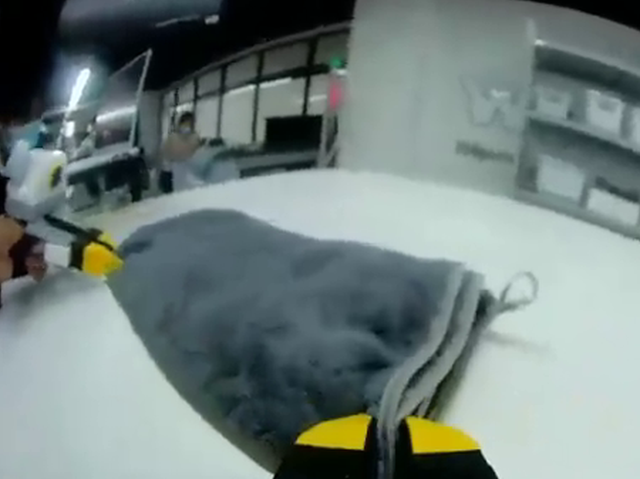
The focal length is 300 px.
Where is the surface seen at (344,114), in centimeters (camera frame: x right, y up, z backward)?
(22.0, 137.5, -310.3)

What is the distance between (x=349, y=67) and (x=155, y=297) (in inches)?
133.12

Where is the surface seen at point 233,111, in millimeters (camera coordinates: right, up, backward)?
(-1609, 2295, -4924)

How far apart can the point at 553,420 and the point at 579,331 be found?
0.124 metres

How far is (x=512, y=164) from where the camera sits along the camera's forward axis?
2316mm

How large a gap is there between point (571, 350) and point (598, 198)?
2426 millimetres

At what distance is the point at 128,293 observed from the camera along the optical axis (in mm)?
208

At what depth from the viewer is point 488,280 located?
0.280m

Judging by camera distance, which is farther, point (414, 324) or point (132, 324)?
point (132, 324)

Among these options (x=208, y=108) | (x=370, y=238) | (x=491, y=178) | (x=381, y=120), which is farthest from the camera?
(x=208, y=108)

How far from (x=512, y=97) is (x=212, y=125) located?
493.4 centimetres

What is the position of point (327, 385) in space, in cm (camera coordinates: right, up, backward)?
(0.2, -6.5, -12.3)

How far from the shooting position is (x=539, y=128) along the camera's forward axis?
2.017m

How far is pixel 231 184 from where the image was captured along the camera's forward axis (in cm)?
87.3

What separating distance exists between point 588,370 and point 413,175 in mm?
2953

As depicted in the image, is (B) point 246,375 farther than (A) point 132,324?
No

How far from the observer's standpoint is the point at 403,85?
270.0 centimetres

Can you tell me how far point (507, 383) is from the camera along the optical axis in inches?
5.61

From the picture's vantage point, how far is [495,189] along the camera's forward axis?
2.468 m

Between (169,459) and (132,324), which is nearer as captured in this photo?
(169,459)

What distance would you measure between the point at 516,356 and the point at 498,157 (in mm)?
2809

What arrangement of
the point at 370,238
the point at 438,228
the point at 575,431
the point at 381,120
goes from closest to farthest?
the point at 575,431, the point at 370,238, the point at 438,228, the point at 381,120

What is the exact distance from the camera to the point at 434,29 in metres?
2.347
